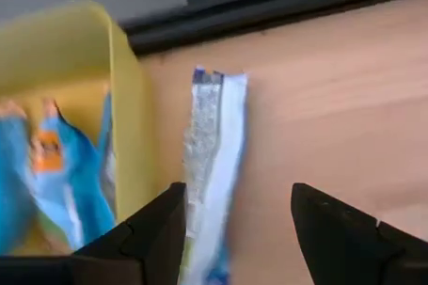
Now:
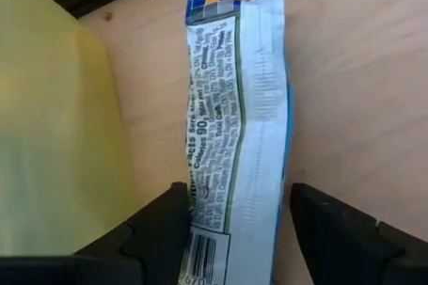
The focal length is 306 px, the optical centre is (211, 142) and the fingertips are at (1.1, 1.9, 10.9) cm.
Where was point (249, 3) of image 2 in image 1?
[228, 77]
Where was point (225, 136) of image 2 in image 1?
[207, 150]
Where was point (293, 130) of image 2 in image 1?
[243, 151]
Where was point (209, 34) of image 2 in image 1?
[204, 90]
